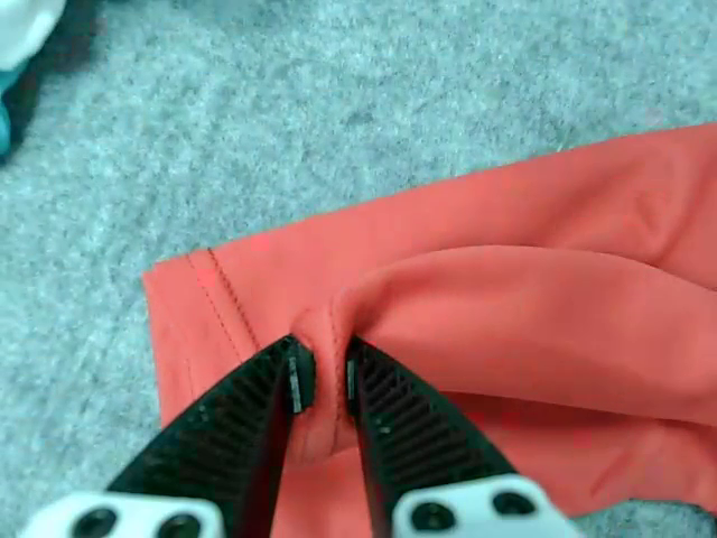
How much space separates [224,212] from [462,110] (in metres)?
0.088

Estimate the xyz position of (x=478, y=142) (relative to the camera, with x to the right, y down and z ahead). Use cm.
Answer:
(4.6, -4.1, 17.5)

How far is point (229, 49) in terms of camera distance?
0.555 ft

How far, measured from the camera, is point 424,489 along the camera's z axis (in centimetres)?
8.0

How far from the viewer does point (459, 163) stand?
6.85 inches

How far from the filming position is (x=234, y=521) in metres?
0.073

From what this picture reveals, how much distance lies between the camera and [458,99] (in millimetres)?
175

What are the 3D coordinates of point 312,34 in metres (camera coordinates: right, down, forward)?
(-0.011, -0.077, 0.172)

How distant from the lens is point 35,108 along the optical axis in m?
0.164

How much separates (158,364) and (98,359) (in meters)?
0.021

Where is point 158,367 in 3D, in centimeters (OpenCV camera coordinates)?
(-5.8, 3.3, 15.9)

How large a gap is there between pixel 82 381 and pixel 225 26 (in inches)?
4.89

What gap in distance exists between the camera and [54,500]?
16.0 centimetres

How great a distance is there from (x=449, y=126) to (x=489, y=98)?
0.017 m

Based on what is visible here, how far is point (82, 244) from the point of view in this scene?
0.536 ft

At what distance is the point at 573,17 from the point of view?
0.593 ft

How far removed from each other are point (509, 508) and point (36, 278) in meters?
0.153

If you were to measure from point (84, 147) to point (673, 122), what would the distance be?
202 mm
